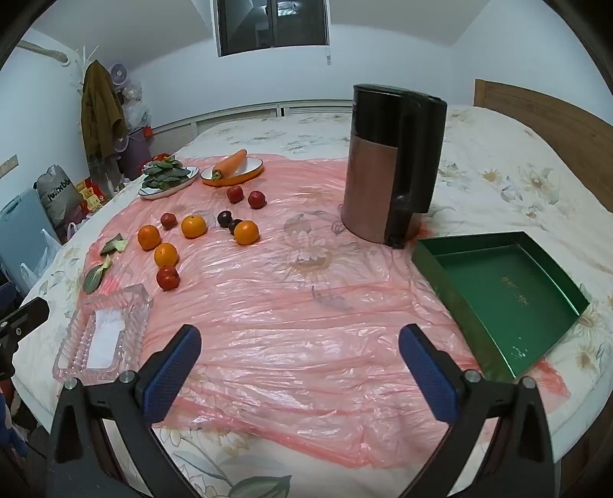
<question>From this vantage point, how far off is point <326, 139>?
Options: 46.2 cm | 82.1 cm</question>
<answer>82.1 cm</answer>
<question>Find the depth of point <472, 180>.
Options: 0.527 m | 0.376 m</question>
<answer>0.527 m</answer>
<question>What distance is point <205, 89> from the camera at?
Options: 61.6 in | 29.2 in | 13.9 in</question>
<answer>61.6 in</answer>
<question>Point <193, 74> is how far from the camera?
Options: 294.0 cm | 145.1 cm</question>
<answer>145.1 cm</answer>
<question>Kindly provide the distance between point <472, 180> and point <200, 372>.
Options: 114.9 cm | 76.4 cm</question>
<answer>76.4 cm</answer>
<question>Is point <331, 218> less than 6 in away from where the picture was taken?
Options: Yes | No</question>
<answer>No</answer>
